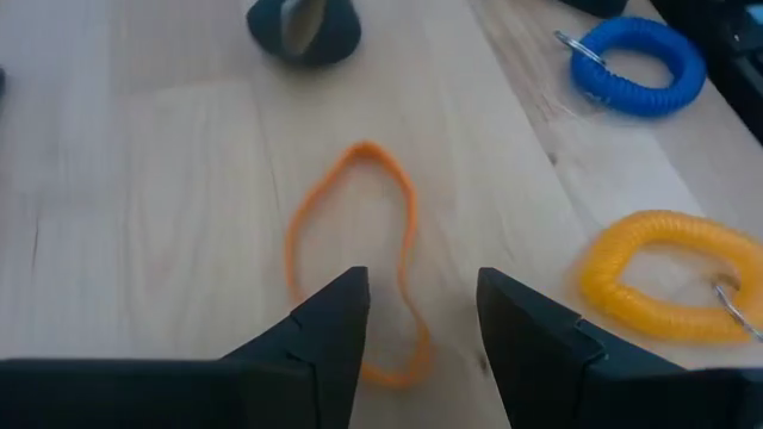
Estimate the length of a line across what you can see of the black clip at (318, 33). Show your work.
Physical size ~ 3.9 cm
Endpoints: (252, 33), (360, 33)
Size in pixels = 360 - 252 = 108 px
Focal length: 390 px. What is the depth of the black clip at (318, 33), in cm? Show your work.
Distance from the camera = focal length * physical size / size in pixels = 390 * 3.9 / 108 = 14.1 cm
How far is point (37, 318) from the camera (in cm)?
9.8
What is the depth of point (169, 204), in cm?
11.3
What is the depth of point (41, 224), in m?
0.107
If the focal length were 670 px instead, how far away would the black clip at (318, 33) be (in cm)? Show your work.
Distance from the camera = focal length * physical size / size in pixels = 670 * 3.9 / 108 = 24.2 cm
